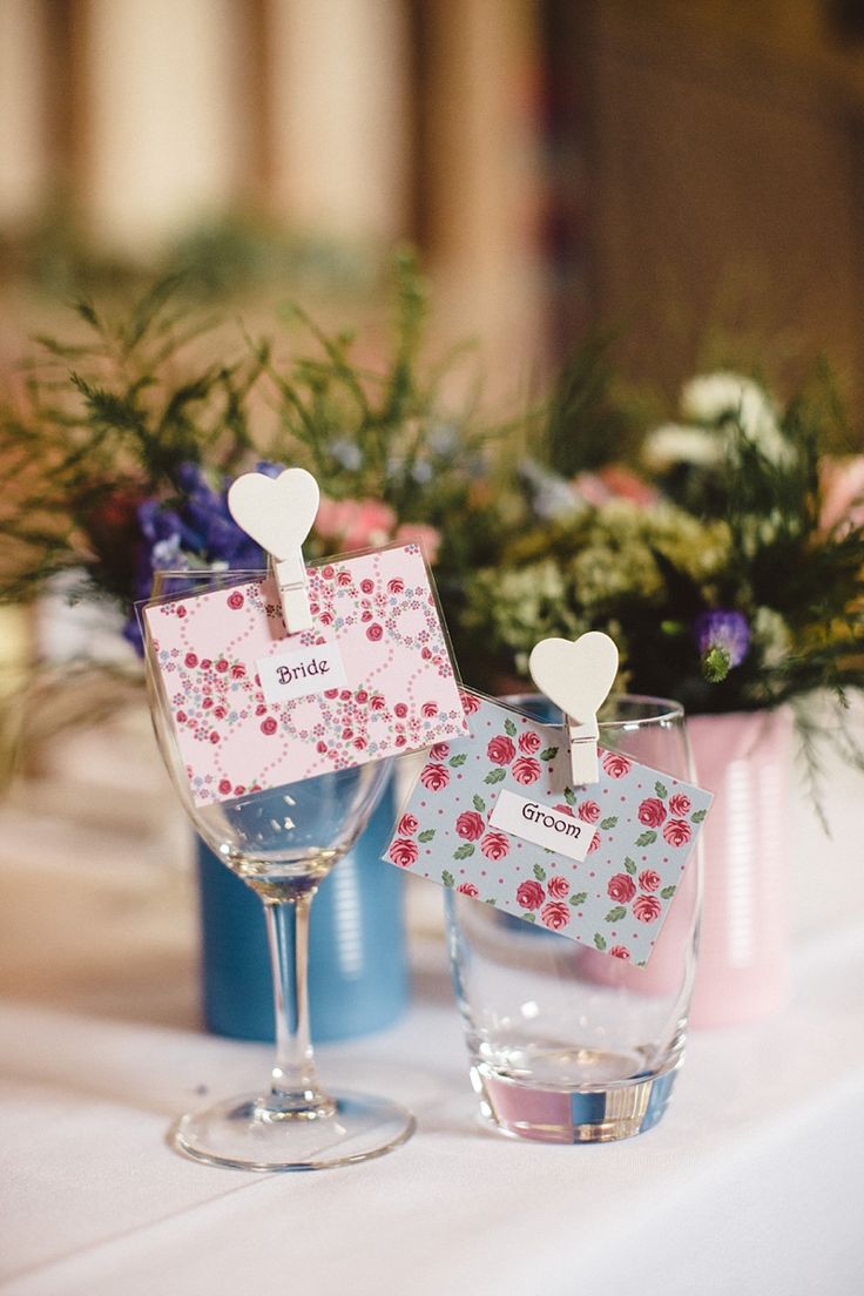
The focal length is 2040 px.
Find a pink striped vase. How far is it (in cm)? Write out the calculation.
Pixel: (741, 864)
Opposite edges: (738, 1020), (747, 711)
Span in pixels = √((747 − 738)² + (1020 − 711)²) = 309 px
Physical span ≈ 10.7 cm
Depth = focal length × physical span / span in pixels = 2040 × 10.7 / 309 = 70.6 cm
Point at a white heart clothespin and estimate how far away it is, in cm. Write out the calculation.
Pixel: (279, 532)
Opposite edges: (264, 473), (302, 628)
Span in pixels = √((302 − 264)² + (628 − 473)²) = 160 px
Physical span ≈ 4.5 cm
Depth = focal length × physical span / span in pixels = 2040 × 4.5 / 160 = 57.4 cm
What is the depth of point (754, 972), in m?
0.713
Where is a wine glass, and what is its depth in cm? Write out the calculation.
Pixel: (283, 886)
Opposite edges: (230, 575), (309, 1167)
Span in pixels = √((309 − 230)² + (1167 − 575)²) = 597 px
Physical span ≈ 17.8 cm
Depth = focal length × physical span / span in pixels = 2040 × 17.8 / 597 = 60.8 cm
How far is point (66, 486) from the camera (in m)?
0.697
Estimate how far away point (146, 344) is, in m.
0.725
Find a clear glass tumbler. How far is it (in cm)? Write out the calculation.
Pixel: (578, 994)
Opposite edges: (547, 1142), (636, 699)
Span in pixels = √((636 − 547)² + (1142 − 699)²) = 452 px
Physical span ≈ 13.4 cm
Depth = focal length × physical span / span in pixels = 2040 × 13.4 / 452 = 60.5 cm
